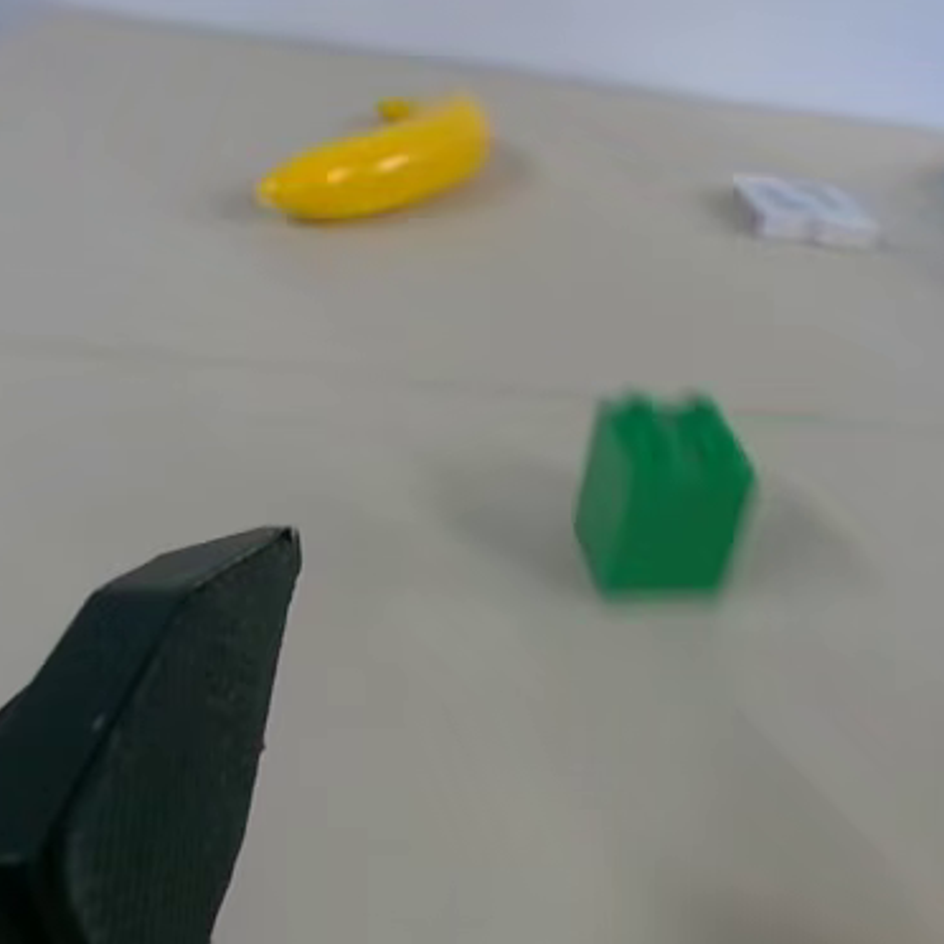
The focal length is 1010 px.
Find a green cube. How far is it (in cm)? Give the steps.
Pixel: (663, 493)
Edge pixels: (658, 592), (671, 403)
Span in pixels = sqrt((671 - 658)**2 + (592 - 403)**2) = 189 px
Real span ~ 4.5 cm
Depth = focal length * real span / span in pixels = 1010 * 4.5 / 189 = 24.0 cm
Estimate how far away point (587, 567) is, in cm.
23.8
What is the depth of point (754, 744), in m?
0.20
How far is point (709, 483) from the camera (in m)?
0.22
